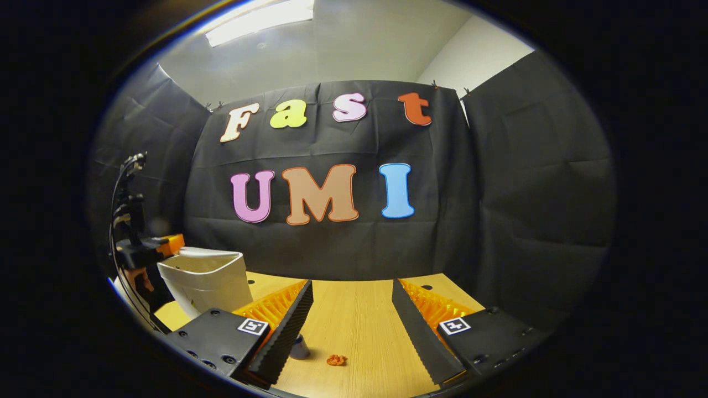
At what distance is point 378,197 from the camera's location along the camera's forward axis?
0.82 m

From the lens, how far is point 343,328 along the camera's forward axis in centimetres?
45.6

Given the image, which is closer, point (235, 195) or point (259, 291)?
point (259, 291)

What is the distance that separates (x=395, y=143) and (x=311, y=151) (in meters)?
0.42

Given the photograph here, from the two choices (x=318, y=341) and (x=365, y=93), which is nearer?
(x=318, y=341)

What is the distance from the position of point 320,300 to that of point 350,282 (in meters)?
0.22

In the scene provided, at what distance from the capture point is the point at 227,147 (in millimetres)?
872

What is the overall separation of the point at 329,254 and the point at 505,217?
2.967 ft

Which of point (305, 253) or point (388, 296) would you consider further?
point (305, 253)

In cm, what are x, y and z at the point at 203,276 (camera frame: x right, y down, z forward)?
(-28.0, 13.1, 24.2)

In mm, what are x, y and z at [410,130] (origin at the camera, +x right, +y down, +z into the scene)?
(327, -529, 838)

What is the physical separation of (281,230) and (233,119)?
38.81 inches

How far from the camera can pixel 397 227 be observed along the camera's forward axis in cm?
81.9

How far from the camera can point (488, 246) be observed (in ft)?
2.43

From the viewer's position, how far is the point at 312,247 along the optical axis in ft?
2.77

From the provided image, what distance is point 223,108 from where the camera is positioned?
922mm

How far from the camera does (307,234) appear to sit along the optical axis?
837mm

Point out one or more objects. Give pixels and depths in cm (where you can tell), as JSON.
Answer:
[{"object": "ceiling light", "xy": [260, 19]}, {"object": "black cloth wall", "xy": [498, 221], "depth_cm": 69.4}]
